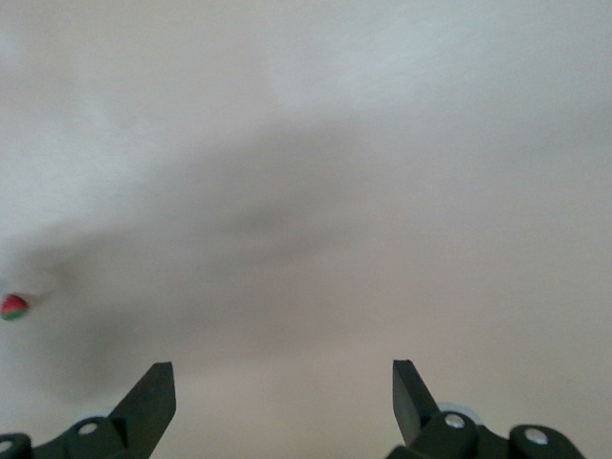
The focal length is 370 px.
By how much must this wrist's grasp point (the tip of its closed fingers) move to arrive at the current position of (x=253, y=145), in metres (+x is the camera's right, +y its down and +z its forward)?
(-0.054, -0.160, 0.273)

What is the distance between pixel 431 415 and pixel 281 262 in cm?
38.3

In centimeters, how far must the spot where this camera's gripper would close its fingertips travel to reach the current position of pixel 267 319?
36.5

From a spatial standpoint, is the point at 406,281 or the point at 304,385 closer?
the point at 406,281

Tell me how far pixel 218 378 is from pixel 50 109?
0.43m

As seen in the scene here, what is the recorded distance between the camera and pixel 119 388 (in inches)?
23.20

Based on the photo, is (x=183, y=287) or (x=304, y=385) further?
(x=304, y=385)

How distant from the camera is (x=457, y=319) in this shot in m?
0.49

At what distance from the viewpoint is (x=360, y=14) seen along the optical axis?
1.245 feet

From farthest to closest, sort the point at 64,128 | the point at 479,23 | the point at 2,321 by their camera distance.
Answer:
the point at 2,321 > the point at 64,128 > the point at 479,23

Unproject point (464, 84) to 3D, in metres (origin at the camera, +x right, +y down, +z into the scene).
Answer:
(0.167, -0.157, 0.394)

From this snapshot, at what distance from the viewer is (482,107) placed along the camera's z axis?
1.312 feet

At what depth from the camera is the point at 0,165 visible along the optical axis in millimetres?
473

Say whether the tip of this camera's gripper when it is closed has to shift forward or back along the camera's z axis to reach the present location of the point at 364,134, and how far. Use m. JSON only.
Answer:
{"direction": "forward", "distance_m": 0.257}

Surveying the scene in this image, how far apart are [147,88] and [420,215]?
1.159 ft

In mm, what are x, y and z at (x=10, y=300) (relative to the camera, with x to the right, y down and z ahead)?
(-443, 104, 546)

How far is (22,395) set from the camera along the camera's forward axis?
0.61 meters

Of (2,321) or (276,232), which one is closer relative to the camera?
(276,232)

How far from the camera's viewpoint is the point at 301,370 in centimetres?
54.4

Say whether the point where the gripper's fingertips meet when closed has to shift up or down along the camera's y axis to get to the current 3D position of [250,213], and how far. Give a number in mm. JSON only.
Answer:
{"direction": "up", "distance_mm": 81}

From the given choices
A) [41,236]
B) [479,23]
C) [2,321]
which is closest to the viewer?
[479,23]

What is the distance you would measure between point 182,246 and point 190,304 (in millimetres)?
89

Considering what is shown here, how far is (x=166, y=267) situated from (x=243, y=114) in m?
0.23

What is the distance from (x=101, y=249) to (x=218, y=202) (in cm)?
18.5

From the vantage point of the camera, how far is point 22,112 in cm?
44.7

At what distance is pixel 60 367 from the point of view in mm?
585

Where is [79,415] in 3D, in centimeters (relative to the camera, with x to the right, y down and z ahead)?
(-38.4, 31.0, 61.5)
